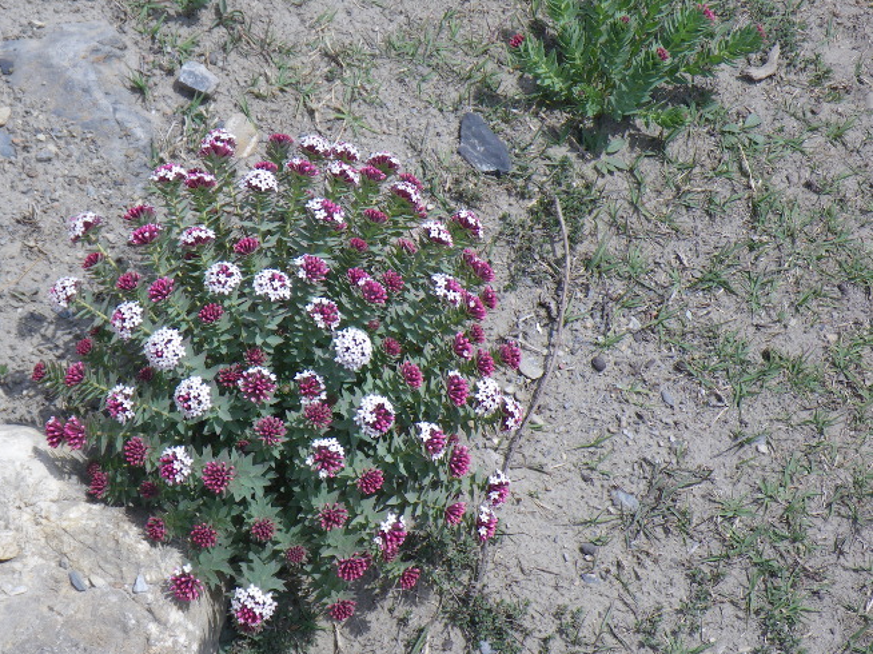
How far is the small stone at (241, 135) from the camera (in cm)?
214.4
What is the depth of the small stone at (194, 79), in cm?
219.2
